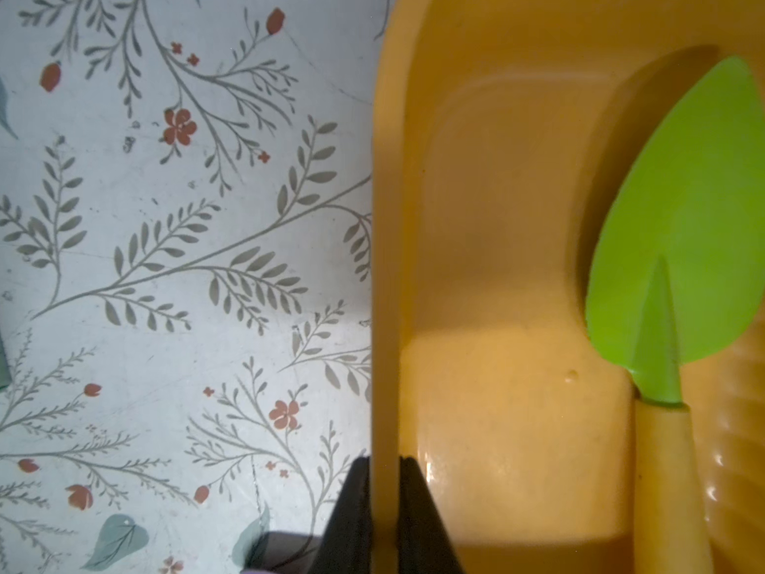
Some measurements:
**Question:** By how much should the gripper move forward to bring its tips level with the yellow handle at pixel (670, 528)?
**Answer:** 1.5 centimetres.

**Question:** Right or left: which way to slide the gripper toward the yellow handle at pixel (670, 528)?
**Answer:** Right.

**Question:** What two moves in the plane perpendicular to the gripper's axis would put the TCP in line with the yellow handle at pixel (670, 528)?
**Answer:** 11.1 centimetres right / 5.0 centimetres down.

